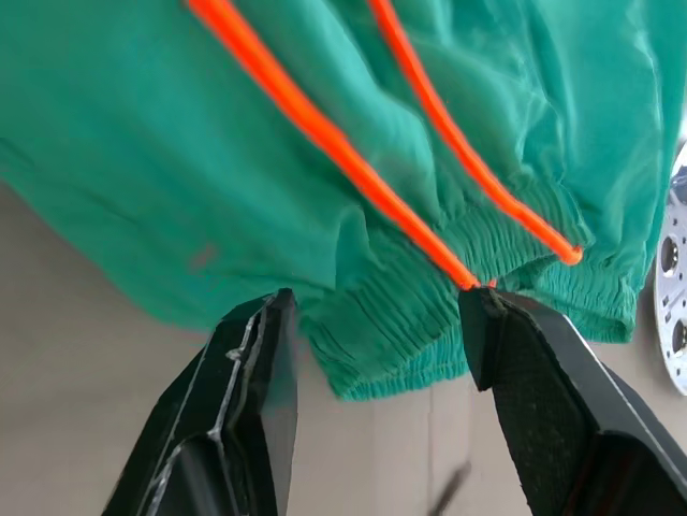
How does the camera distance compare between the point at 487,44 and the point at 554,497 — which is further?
the point at 487,44

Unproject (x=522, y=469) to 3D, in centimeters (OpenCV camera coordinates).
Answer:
(3.3, 3.9, 7.6)

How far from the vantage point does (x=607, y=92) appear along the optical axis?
0.490ft

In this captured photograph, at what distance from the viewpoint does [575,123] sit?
5.68 inches

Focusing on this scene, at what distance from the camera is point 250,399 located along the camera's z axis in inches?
2.38

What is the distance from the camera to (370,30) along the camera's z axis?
3.76 inches

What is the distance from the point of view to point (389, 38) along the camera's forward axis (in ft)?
0.317

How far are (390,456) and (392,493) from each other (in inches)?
0.60

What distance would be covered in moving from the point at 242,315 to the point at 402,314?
0.166 feet

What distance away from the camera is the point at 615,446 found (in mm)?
55

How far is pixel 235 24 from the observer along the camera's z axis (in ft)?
0.249

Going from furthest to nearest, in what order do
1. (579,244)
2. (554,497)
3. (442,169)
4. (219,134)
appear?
(579,244) > (442,169) > (219,134) > (554,497)

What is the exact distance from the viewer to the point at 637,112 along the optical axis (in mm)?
153

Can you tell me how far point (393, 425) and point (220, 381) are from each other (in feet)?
0.354

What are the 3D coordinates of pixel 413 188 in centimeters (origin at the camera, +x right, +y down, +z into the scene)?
(1.7, -1.7, 10.3)

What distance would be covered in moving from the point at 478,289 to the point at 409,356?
0.038 meters

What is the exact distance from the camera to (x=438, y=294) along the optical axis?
0.113 m

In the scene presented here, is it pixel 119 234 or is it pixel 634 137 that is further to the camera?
pixel 634 137

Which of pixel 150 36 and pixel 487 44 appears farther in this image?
pixel 487 44

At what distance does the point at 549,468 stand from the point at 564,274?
9.8 centimetres

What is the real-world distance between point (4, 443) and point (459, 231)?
122 millimetres

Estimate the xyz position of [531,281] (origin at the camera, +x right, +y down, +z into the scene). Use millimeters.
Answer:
(63, 8, 140)

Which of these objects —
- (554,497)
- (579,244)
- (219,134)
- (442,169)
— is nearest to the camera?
(554,497)
